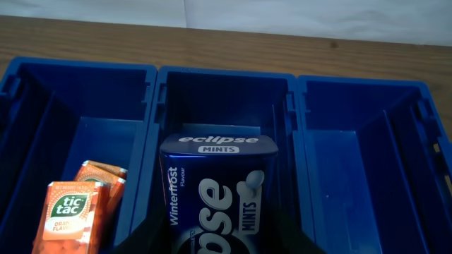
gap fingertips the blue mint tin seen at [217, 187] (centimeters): 3.2
